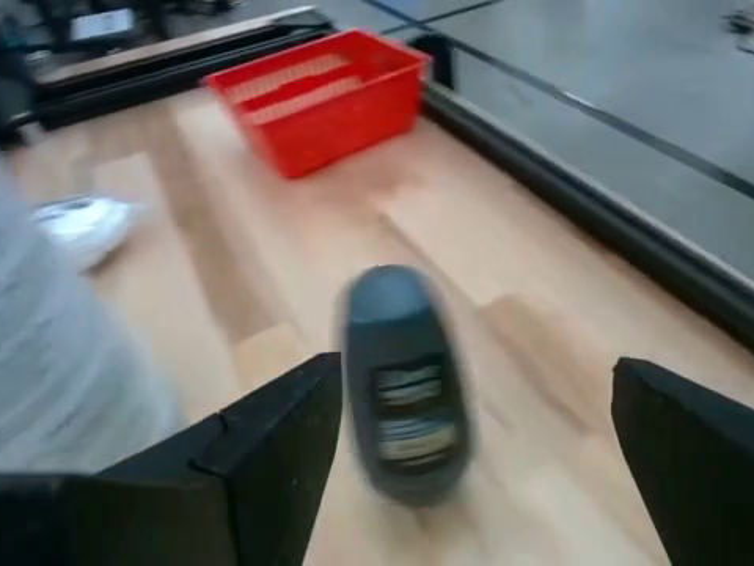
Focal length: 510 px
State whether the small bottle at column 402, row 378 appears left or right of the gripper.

left

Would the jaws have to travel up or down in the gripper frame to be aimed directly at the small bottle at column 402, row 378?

Down.

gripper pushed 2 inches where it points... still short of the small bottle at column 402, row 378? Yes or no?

No.

